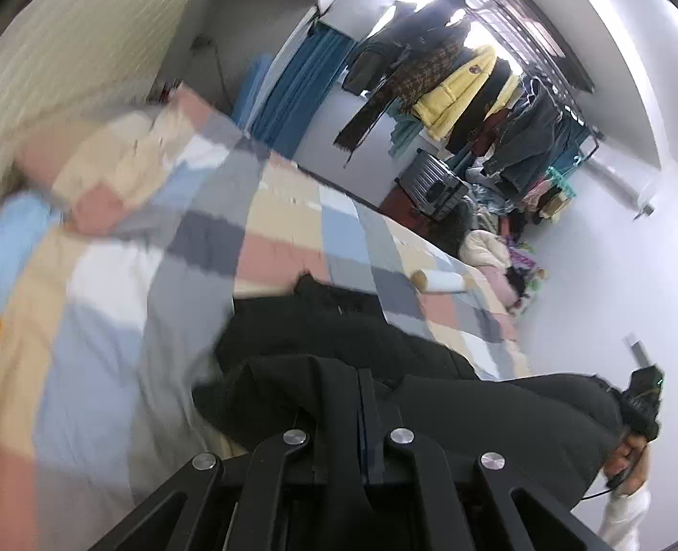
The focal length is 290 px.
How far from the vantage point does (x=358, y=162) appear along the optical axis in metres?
2.530

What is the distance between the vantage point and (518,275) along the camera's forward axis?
6.884 feet

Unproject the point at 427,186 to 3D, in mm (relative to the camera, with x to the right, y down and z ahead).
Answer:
(700, -727, 2224)

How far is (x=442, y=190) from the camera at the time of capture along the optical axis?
2107 millimetres

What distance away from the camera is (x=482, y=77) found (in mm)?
1158

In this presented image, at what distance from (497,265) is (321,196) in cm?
163.9

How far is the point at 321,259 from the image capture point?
2.668 ft

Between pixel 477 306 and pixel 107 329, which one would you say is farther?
pixel 477 306

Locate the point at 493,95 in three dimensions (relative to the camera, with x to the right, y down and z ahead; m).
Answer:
(0.815, -0.998, 1.207)

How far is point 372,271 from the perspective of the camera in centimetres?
90.2

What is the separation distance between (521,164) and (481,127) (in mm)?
384

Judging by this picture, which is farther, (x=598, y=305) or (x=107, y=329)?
(x=598, y=305)

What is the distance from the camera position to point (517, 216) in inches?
86.60

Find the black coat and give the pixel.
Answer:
(495, 416)

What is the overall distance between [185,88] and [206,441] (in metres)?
1.131

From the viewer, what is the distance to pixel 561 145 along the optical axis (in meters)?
1.481

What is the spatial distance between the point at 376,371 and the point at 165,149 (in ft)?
2.595

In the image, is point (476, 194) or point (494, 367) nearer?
point (494, 367)
